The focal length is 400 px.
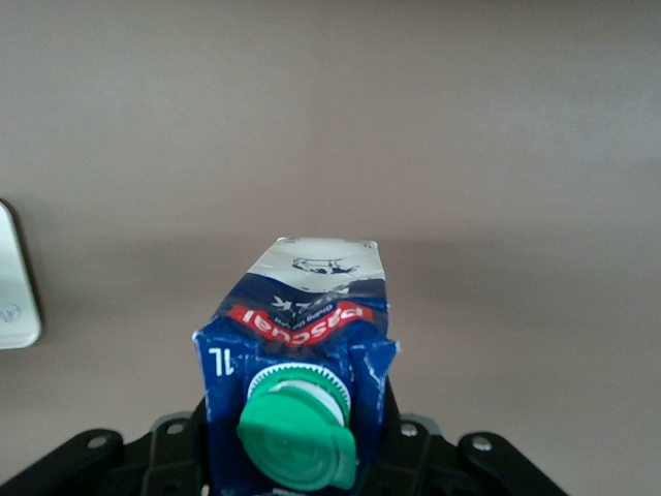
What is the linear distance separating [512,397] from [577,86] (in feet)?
1.46

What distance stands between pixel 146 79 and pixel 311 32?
21.5 centimetres

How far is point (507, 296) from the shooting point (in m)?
0.56

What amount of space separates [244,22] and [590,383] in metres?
0.70

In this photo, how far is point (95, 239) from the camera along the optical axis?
0.55 m

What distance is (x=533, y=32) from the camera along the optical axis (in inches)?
19.07

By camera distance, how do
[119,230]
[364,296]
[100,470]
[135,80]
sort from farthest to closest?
1. [119,230]
2. [135,80]
3. [364,296]
4. [100,470]

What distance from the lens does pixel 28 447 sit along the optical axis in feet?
2.05

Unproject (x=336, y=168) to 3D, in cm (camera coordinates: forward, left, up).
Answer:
(52.3, -0.4, 10.5)

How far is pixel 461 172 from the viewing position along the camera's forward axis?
524 millimetres

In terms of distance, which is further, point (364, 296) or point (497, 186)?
point (497, 186)

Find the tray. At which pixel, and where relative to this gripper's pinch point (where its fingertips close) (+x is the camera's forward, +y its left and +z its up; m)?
(12, 289), offset (0.392, 0.439, 0.003)

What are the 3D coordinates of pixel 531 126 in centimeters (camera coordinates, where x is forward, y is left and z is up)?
(51.0, -25.5, 15.8)

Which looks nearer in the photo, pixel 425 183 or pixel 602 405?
pixel 425 183

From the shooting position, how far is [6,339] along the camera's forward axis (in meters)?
0.57

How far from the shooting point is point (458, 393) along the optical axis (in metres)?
0.60

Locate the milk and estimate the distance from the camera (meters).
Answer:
(300, 321), 0.124 meters

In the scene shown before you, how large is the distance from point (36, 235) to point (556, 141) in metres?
0.71

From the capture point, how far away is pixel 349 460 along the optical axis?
0.10 metres
